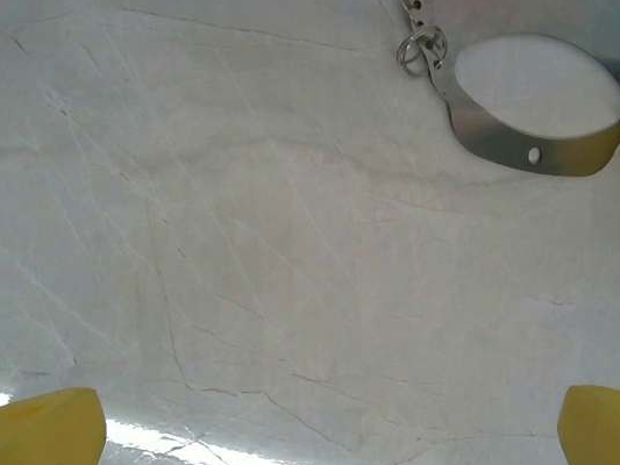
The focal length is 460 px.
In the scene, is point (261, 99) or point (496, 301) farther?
point (496, 301)

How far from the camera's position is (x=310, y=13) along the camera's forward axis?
20.2 centimetres

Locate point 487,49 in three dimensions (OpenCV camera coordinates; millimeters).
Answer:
(90, -92, 227)

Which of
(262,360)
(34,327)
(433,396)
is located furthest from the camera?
(433,396)

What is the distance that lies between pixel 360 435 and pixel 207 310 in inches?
4.04

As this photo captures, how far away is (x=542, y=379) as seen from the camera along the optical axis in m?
0.26

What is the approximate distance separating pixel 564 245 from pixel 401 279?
10.3 centimetres

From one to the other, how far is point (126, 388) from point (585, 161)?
0.863 feet

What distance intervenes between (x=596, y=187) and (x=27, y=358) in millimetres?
297

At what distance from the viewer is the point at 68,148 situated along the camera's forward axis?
0.18m

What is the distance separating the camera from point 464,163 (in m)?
0.23

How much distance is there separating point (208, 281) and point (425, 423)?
0.14 m

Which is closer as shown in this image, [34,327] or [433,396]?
[34,327]

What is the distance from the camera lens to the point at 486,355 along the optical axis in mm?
246

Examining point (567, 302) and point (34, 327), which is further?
point (567, 302)

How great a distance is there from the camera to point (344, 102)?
0.690 feet

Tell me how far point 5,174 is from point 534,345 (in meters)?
0.27

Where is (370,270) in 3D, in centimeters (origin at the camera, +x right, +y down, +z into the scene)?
(3.0, 1.9, 22.3)

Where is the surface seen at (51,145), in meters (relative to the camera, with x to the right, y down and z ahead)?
(-0.101, -0.034, 0.181)

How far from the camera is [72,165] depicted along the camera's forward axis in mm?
184

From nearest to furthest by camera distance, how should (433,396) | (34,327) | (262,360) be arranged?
(34,327), (262,360), (433,396)

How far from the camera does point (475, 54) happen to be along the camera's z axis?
225 millimetres

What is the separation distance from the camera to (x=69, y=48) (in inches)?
7.07
